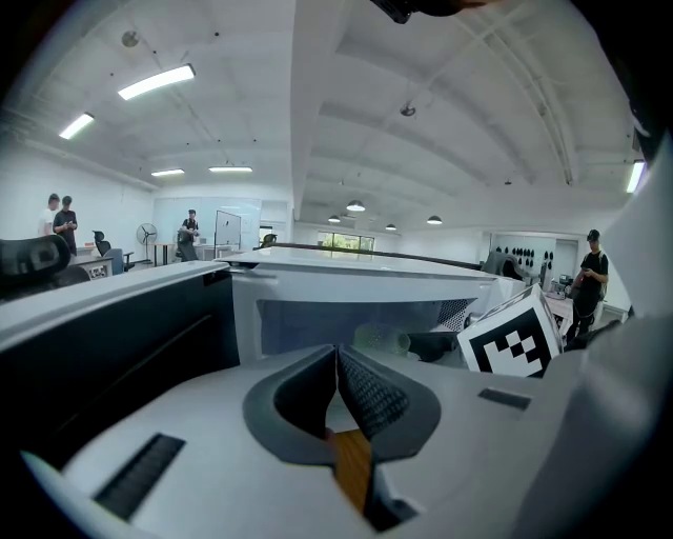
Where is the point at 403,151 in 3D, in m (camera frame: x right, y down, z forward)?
(1.934, -3.381, 3.746)

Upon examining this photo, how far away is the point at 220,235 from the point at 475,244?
9.36 metres

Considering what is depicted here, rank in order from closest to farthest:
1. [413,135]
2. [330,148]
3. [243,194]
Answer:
[413,135] < [330,148] < [243,194]

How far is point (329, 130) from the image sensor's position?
3.27m

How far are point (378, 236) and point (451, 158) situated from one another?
4.87 metres

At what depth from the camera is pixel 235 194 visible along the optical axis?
16.092 feet

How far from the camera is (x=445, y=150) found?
3248mm

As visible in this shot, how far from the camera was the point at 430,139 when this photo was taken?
3020 millimetres

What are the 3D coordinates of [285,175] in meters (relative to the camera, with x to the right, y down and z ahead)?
(-1.864, -3.470, 5.253)

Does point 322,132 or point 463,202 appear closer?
point 322,132

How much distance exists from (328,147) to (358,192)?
285.7 centimetres

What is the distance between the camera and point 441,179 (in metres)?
4.78

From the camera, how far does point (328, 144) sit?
3.88 meters

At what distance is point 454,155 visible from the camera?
3.32 metres

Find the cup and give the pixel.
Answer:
(379, 339)

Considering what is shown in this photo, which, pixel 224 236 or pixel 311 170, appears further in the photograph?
pixel 311 170

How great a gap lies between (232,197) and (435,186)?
7828 mm

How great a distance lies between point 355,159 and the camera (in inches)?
177.90
